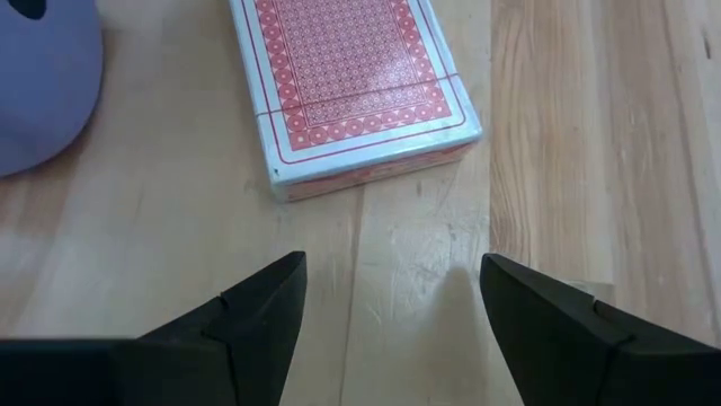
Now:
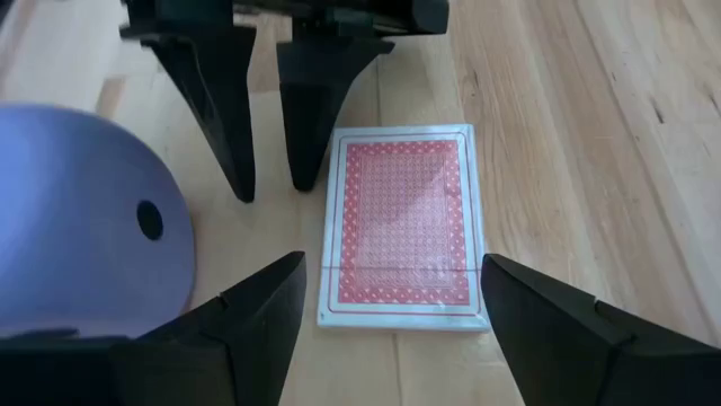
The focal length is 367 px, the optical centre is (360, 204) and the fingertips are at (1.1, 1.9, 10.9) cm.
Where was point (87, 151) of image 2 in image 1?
out of view
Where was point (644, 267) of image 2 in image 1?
[656, 210]
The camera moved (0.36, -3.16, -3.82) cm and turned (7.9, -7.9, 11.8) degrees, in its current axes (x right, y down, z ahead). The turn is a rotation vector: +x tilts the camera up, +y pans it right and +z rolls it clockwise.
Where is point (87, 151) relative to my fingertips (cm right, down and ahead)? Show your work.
In image 1: out of view, so can't triangulate
Depth by eye ≈ 11.8 cm
Right of the camera = (x - centre x) * depth / focal length = (87 - 360) * 11.8 / 367 = -8.8 cm
Down from the camera = (y - centre y) * depth / focal length = (151 - 204) * 11.8 / 367 = -1.7 cm
From the fingertips = (right, down, depth) - fingertips = (-8.8, -1.7, 11.8) - (1.1, 1.9, 10.9) = (-9.9, -3.6, 0.9) cm
If I closed now, would that point be between the fingertips? no
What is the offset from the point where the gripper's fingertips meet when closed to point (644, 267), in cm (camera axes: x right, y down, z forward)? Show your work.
In image 1: (656, 210)
Lens distortion: small
With the camera's turn undone = (656, 210) rotated by (-7.9, 7.9, -11.8) degrees = (750, 190)
Shift in x = 750 - 644 = 106 px
Pixels from centre = 750 - 360 = 390 px
Depth = (focal length * move right - pixels from centre * move ahead) / shift = (367 * 0.36 - 390 * (-3.82)) / 106 = (132.12 - (-1489.8)) / 106 = 1621.92 / 106 = 15.3 cm
Right of the camera ≈ 12.0 cm
Down from the camera ≈ 2.7 cm
From the fingertips = (right, down, depth) - fingertips = (12.0, 2.7, 15.3) - (1.1, 1.9, 10.9) = (10.9, 0.8, 4.4) cm
If I closed now, would that point be between the fingertips? no
